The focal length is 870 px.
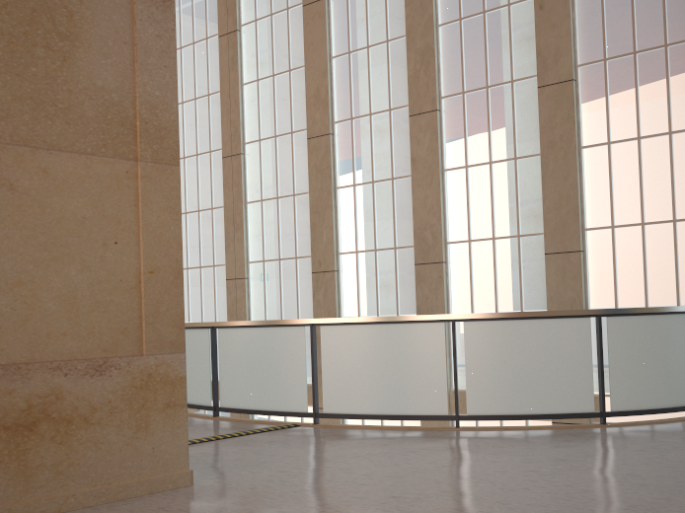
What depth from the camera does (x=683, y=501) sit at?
8024mm

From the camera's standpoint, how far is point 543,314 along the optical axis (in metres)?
13.3

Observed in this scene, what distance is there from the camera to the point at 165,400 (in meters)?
9.26

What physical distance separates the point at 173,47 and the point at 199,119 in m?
16.5

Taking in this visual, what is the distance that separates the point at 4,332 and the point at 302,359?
7091 millimetres

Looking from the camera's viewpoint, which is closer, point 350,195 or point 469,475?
point 469,475

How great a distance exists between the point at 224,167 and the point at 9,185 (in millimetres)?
16952

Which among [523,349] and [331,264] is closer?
[523,349]

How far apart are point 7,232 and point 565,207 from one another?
12718mm

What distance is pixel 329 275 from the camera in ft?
73.1

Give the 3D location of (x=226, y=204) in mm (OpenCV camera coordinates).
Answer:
(-3312, -1473, 24862)

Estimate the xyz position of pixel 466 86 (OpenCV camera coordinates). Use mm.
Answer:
(2777, -3823, 19964)

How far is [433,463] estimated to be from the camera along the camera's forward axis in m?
10.4

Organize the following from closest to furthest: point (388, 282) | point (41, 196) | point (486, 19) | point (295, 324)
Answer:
point (41, 196), point (295, 324), point (486, 19), point (388, 282)

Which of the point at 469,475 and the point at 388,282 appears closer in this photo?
the point at 469,475

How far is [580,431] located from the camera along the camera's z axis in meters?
12.8

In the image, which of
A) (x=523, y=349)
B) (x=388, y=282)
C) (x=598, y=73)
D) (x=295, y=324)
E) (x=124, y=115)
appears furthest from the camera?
(x=388, y=282)

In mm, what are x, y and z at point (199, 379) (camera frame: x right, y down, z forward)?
(-2689, 2317, 16290)

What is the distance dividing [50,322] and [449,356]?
12888 millimetres

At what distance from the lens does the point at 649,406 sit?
1351 centimetres

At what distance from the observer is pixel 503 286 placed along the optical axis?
62.9 ft

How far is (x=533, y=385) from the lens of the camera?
13293 mm

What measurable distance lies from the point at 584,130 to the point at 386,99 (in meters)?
5.26
